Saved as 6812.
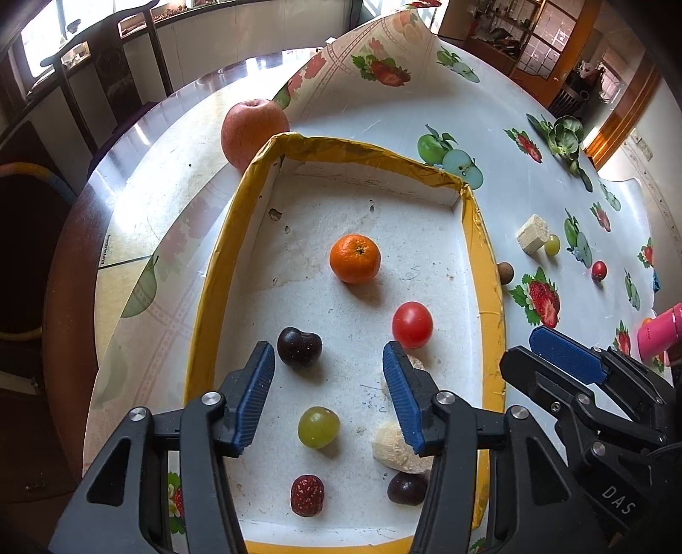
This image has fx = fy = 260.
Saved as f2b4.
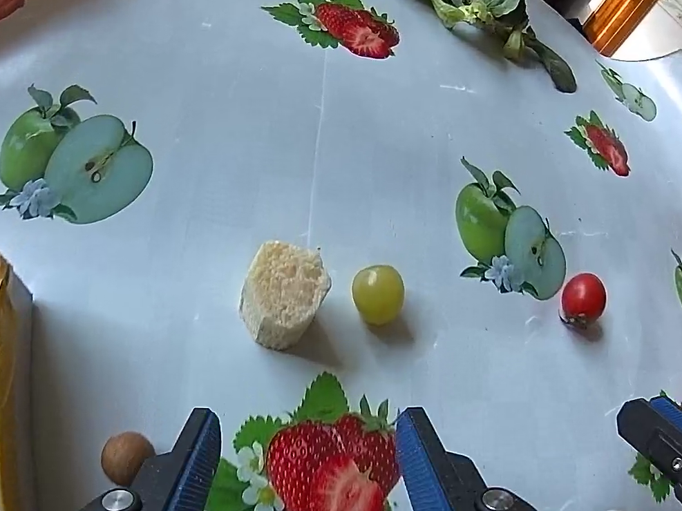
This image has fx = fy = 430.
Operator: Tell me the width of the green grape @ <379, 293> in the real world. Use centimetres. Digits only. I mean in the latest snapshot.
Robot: 2.3
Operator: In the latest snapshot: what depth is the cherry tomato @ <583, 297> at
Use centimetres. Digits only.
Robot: 21.2
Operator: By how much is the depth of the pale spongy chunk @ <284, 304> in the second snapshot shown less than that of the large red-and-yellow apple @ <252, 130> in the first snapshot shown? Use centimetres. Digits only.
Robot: 3.7
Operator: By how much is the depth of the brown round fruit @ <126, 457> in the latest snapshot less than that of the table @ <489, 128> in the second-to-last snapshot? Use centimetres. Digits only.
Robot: 15.3
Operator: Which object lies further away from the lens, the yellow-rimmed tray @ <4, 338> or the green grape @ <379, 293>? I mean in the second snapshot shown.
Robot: green grape
